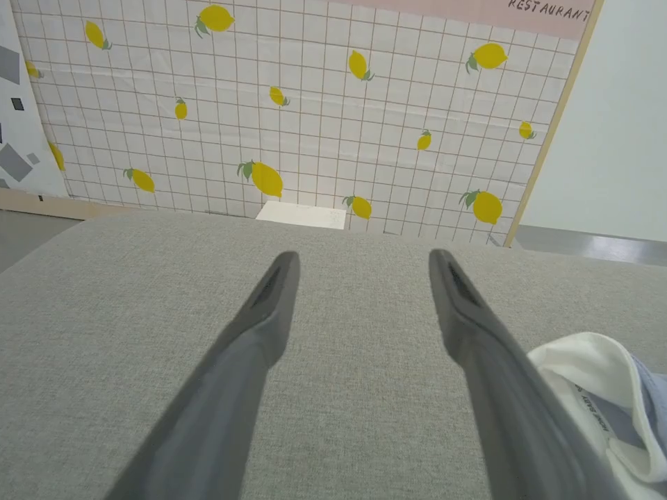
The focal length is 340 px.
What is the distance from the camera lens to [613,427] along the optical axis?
0.194 m

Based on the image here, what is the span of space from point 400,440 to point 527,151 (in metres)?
0.826

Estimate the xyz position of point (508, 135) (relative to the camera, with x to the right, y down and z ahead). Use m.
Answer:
(0.420, -0.278, 0.782)

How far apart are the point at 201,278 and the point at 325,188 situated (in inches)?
24.88

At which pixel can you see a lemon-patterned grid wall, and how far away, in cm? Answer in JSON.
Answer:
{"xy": [296, 118], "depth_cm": 80.9}

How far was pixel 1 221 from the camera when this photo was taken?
3.298ft

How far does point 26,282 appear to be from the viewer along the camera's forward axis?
0.304m

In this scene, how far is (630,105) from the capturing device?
0.877 meters

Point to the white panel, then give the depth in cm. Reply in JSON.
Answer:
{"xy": [591, 385], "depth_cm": 20.6}

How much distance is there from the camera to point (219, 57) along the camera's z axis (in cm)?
74.9

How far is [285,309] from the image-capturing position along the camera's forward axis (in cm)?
9.1

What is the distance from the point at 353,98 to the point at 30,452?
77.8 centimetres

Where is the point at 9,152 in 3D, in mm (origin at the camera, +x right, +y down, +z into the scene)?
(-884, -266, 918)

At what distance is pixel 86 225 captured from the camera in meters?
0.416

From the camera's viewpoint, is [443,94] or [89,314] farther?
[443,94]

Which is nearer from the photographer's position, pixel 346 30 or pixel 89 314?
pixel 89 314

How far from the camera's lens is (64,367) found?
22.6 cm

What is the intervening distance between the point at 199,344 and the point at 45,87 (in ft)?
3.115

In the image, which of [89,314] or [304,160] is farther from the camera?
[304,160]
